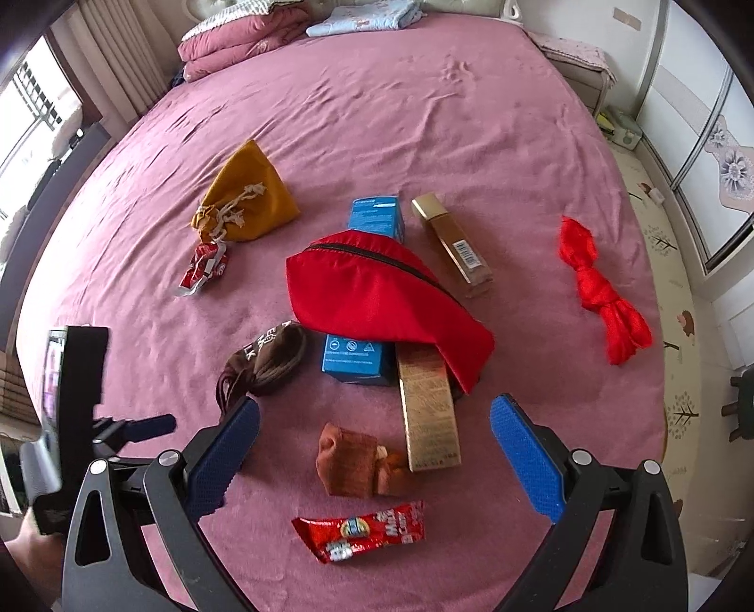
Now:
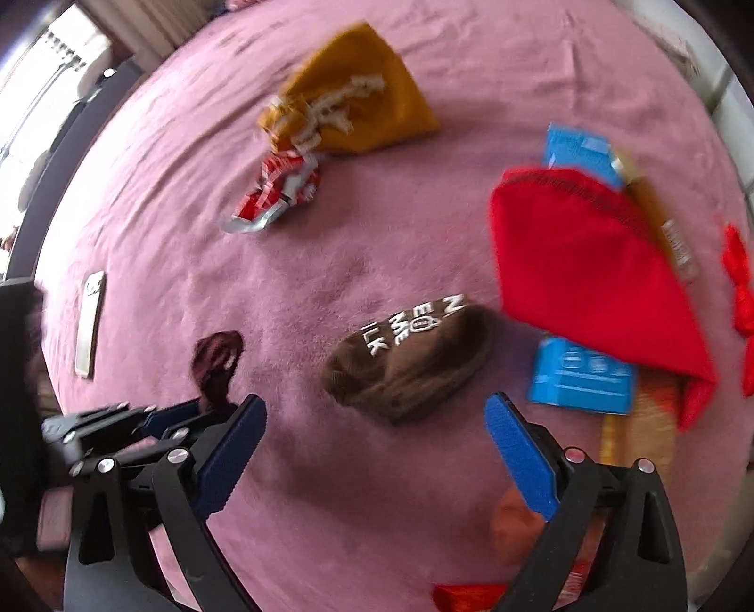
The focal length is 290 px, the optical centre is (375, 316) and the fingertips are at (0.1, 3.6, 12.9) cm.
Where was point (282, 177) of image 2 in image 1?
[204, 260]
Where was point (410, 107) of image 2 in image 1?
[279, 203]
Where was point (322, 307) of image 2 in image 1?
[226, 337]
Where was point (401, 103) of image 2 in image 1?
[274, 201]
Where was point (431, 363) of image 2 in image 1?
[273, 359]
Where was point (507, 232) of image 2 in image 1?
[293, 282]
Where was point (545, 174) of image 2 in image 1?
[320, 241]
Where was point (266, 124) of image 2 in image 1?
[195, 224]
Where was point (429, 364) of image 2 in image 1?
[272, 360]
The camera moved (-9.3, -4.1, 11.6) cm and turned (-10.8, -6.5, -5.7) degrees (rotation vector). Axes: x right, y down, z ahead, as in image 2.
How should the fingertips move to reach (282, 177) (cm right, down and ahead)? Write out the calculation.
Same point in image 1: (204, 260)
Lens distortion: too large to triangulate
Estimated depth: about 19.0 cm
Right of the camera: about -6.9 cm
Down from the camera: about -10.3 cm
From the fingertips = (right, down, depth) - fingertips = (-6.9, -10.3, 19.0) - (0.1, 3.6, 12.9) = (-7.0, -13.9, 6.1) cm
Between the fingers? no
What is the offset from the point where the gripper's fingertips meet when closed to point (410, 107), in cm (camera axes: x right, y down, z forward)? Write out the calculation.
Same point in image 1: (279, 203)
Lens distortion: too large to triangulate
Estimated depth: about 18.6 cm
Right of the camera: about 2.8 cm
Down from the camera: about -16.6 cm
From the fingertips = (right, down, depth) - fingertips = (2.8, -16.6, 18.6) - (0.1, 3.6, 12.9) = (2.7, -20.2, 5.7) cm
Between the fingers? no
